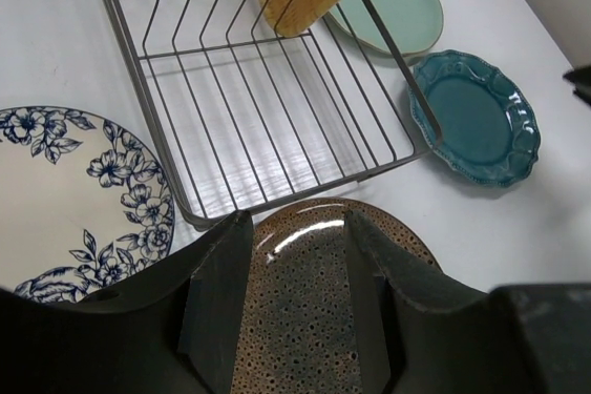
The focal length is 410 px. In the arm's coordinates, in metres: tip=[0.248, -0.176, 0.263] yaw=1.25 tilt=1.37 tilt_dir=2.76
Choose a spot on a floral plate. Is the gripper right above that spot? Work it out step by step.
Floral plate: pixel (75, 207)
Spot straight below the gripper: (221, 313)
Offset right in the image ≈ -0.136 m
Offset up in the image ≈ 0.081 m
Image right, in the arm's axes = (cos(yaw), sin(yaw)) = (cos(1.25), sin(1.25)) = (0.315, 0.949)
Image up, in the arm's axes = (-sin(yaw), cos(yaw)) = (-0.949, 0.315)
Move = offset right · image right + offset up · image up = -0.136 · (0.315, 0.949) + 0.081 · (-0.949, 0.315) = (-0.120, -0.104) m
Goal = tip + move = (0.248, -0.176) + (-0.120, -0.104) = (0.128, -0.280) m
Distance to move = √((-0.120)² + (-0.104)²) = 0.159 m
Lined up (within 0.02 m)? 0.159 ≥ 0.02, so no
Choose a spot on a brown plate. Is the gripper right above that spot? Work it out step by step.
Brown plate: pixel (296, 365)
Spot straight below the gripper: (221, 313)
Offset right in the image ≈ 0.068 m
Offset up in the image ≈ -0.041 m
Image right, in the arm's axes = (cos(yaw), sin(yaw)) = (cos(1.25), sin(1.25)) = (0.315, 0.949)
Image up, in the arm's axes = (-sin(yaw), cos(yaw)) = (-0.949, 0.315)
Move = offset right · image right + offset up · image up = 0.068 · (0.315, 0.949) + (-0.041) · (-0.949, 0.315) = (0.060, 0.052) m
Goal = tip + move = (0.248, -0.176) + (0.060, 0.052) = (0.308, -0.124) m
Distance to move = √(0.060² + 0.052²) = 0.079 m
Lined up (within 0.02 m)? 0.079 ≥ 0.02, so no
